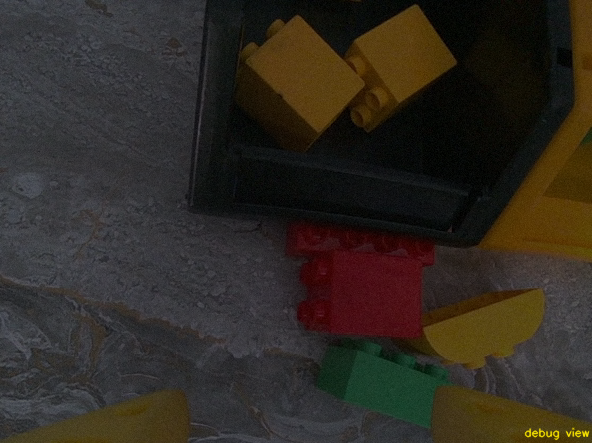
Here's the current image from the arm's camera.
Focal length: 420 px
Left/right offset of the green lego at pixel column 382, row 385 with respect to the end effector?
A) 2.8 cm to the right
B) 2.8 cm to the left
A
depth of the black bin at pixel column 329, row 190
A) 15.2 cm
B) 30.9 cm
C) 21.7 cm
A
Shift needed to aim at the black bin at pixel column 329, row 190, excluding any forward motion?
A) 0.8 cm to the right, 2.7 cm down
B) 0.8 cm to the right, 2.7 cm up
B
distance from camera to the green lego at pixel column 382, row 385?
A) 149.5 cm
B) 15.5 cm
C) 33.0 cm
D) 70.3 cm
B
